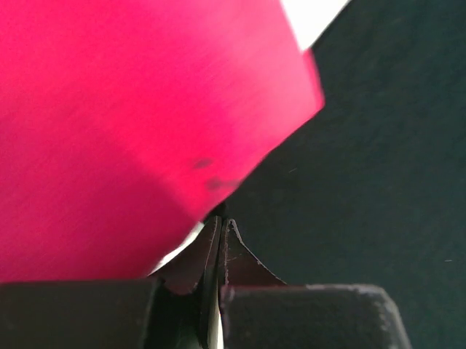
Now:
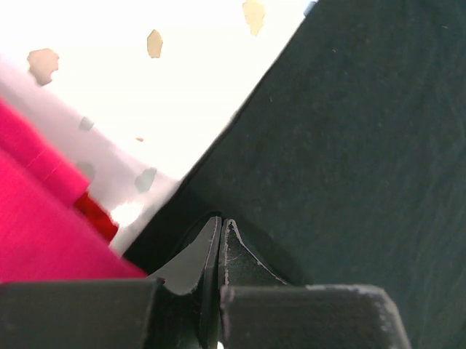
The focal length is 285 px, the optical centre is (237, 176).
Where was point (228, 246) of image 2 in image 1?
on the gripper
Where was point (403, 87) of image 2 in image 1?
out of view
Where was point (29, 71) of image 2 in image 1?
out of view
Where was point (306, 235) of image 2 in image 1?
[395, 151]
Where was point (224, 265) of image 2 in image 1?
on the gripper
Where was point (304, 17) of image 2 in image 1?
out of view
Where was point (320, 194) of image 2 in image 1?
[408, 110]
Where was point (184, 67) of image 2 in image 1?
out of view
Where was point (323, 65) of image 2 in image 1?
out of view
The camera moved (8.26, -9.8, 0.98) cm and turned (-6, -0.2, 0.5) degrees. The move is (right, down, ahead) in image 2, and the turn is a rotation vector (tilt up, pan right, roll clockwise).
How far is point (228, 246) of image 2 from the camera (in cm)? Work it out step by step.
Match in image 1: it moves with the camera, so can't triangulate
Depth by eye ≈ 10.2 cm
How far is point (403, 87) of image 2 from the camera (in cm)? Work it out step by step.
Match in image 1: out of view, so can't triangulate
Depth by eye ≈ 22.7 cm
